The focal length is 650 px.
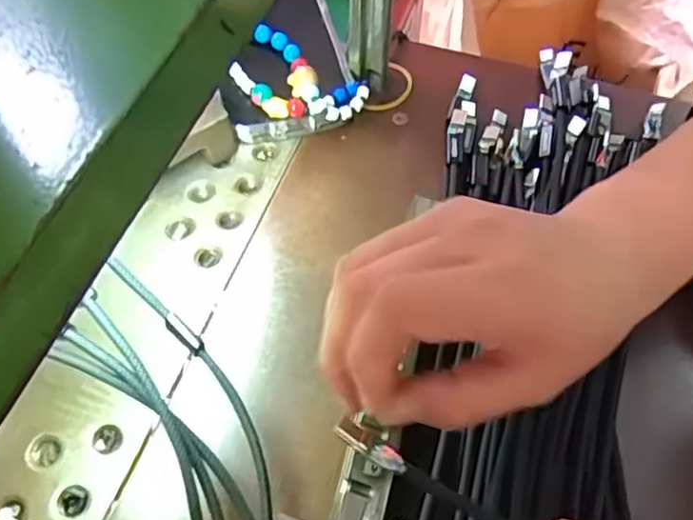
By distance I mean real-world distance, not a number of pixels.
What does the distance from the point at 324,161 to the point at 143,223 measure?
10.0 cm

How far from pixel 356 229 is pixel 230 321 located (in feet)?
0.255

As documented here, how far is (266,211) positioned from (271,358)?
8.2cm

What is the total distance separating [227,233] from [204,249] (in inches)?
0.56

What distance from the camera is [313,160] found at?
0.351 meters

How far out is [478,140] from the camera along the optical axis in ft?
1.133

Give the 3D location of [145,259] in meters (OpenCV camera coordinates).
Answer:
(-0.098, 0.000, 0.317)

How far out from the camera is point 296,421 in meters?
0.270

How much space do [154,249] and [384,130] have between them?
142 millimetres

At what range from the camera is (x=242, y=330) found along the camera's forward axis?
0.295 m

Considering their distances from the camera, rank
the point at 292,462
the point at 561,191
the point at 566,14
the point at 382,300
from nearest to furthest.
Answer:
the point at 382,300
the point at 292,462
the point at 561,191
the point at 566,14

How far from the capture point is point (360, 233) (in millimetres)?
325

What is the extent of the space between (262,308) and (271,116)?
0.112 meters

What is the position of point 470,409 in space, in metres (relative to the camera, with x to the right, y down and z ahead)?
(0.039, 0.047, 0.207)

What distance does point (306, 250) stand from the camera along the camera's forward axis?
0.320 metres

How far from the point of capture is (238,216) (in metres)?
0.333

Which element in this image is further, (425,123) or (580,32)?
(580,32)

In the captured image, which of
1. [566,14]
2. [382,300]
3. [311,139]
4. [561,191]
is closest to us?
[382,300]

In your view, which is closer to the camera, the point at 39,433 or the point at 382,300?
the point at 382,300

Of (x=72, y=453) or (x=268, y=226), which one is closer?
(x=72, y=453)

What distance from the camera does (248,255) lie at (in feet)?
1.043

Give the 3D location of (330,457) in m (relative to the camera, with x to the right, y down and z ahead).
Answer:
(-0.006, 0.079, 0.262)

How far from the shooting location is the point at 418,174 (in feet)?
1.145
